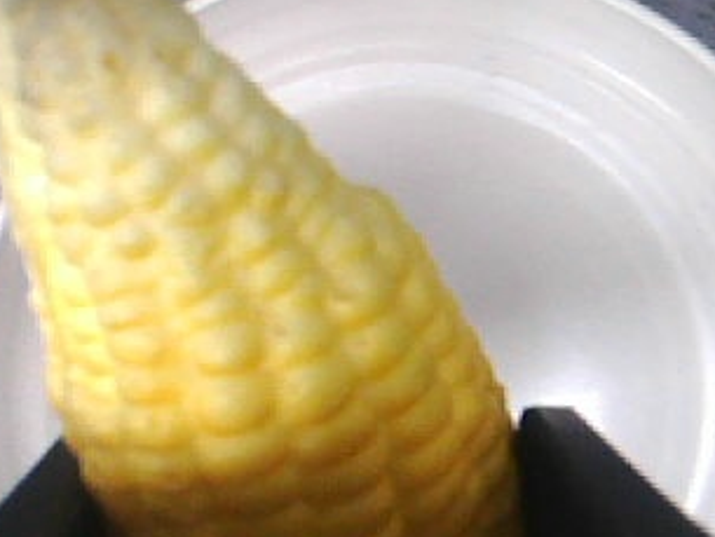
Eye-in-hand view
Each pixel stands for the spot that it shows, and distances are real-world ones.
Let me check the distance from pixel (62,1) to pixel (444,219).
~185 millimetres
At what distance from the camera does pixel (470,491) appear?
~99 millimetres
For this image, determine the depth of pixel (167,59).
~92 millimetres
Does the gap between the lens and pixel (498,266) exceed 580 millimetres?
no
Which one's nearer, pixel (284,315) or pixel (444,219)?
pixel (284,315)
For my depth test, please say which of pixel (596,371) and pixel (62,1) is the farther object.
pixel (596,371)
